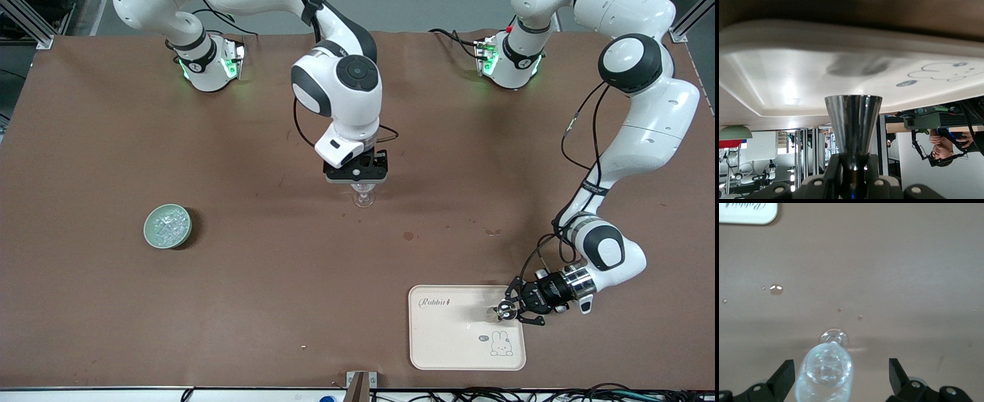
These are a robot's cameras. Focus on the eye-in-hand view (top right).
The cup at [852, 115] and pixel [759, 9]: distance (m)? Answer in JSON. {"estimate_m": 0.080}
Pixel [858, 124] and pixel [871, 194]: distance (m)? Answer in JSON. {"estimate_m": 0.043}
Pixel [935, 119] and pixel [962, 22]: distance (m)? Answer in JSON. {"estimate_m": 0.403}
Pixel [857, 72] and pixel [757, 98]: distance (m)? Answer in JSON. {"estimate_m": 0.128}
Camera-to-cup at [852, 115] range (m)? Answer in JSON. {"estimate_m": 0.137}
